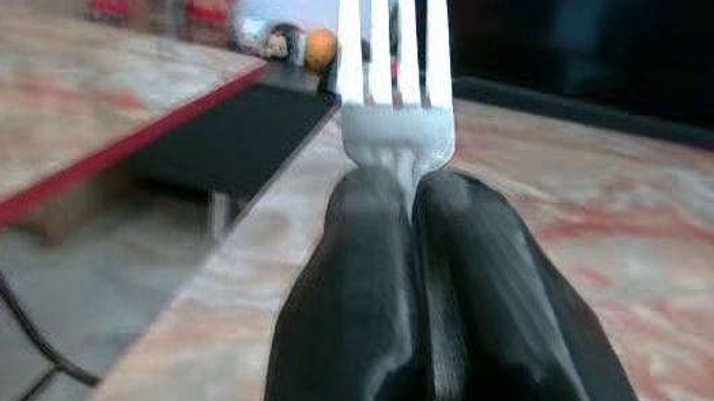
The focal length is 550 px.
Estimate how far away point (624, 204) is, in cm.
53.3
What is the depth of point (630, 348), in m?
0.32
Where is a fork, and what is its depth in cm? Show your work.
Pixel: (400, 132)
Opposite edges: (337, 84), (451, 76)
Size in the image = √((451 - 337)² + (84 - 76)²) = 114 px
Actual size ≈ 2.4 cm
Depth = focal length · actual size / size in the image = 550 · 2.4 / 114 = 11.6 cm
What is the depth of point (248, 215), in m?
0.40
